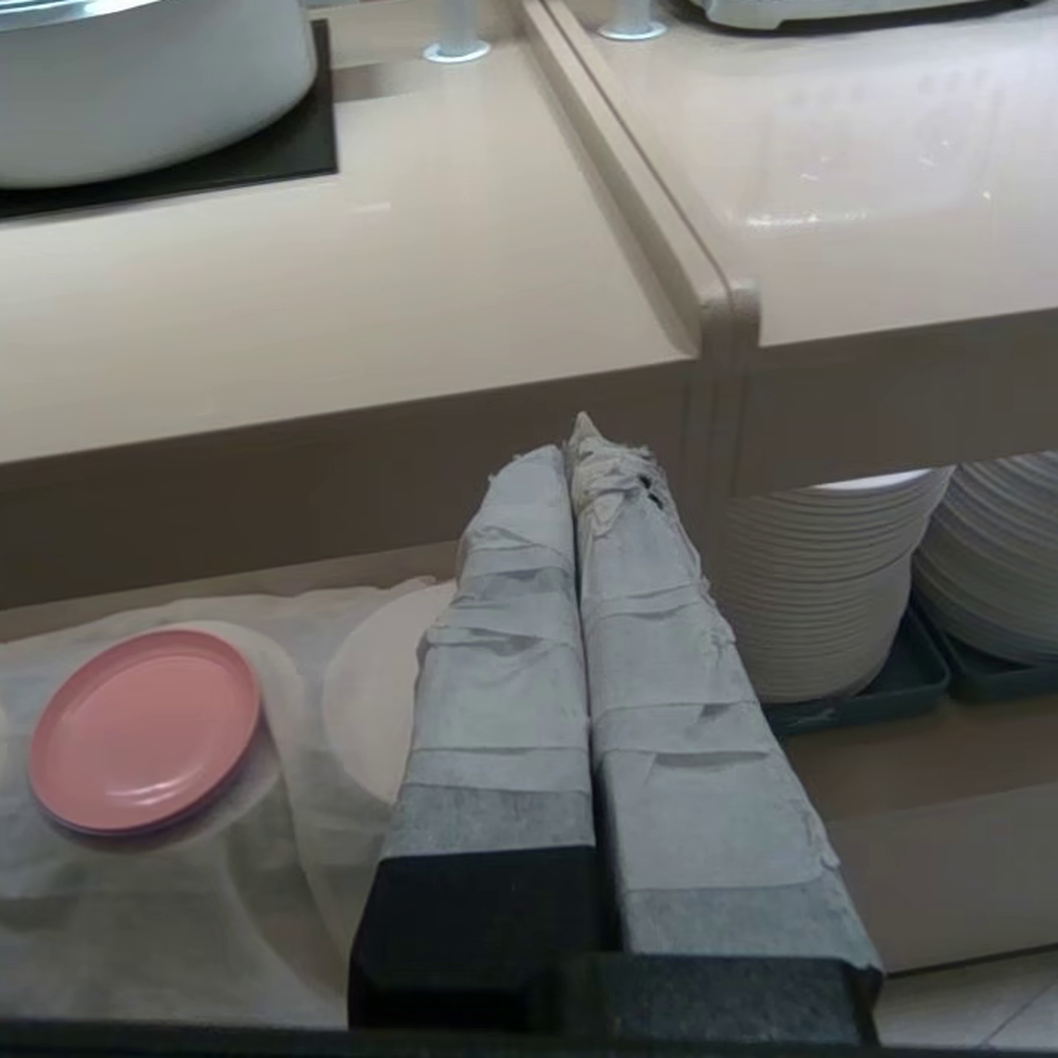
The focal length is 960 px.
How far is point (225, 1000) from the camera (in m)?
0.767
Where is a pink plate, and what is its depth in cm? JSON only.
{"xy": [150, 719], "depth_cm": 82.1}
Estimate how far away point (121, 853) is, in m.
0.745
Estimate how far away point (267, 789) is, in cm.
77.1
